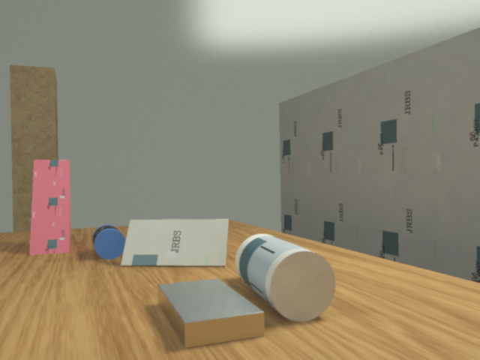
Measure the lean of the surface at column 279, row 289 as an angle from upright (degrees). Approximately 0 degrees.
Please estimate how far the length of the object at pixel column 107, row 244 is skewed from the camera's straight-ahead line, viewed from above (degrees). Approximately 21 degrees.
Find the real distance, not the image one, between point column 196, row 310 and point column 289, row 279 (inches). Approximately 4 inches.
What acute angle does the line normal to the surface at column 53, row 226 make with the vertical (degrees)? Approximately 61 degrees.
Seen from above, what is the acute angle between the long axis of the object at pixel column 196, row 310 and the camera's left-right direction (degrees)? Approximately 70 degrees.
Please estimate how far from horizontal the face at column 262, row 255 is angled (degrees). Approximately 48 degrees.
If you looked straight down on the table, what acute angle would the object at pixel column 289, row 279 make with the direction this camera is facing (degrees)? Approximately 15 degrees.
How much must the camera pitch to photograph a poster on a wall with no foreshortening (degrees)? Approximately 0 degrees.
